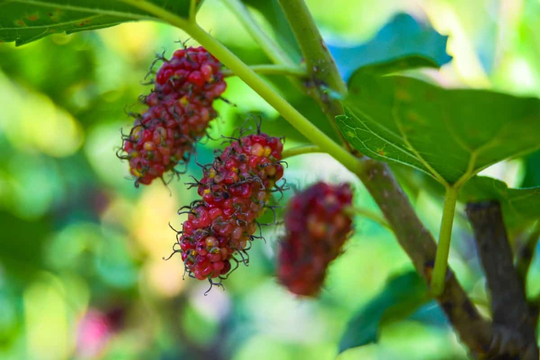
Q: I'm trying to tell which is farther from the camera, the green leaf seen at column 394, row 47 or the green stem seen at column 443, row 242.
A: The green leaf
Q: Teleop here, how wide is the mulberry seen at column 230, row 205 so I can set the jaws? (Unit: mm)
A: 14 mm
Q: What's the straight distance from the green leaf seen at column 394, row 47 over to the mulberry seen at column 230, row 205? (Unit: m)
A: 0.08 m
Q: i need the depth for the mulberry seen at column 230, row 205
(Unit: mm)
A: 157 mm
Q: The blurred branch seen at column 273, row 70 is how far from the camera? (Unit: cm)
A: 16 cm
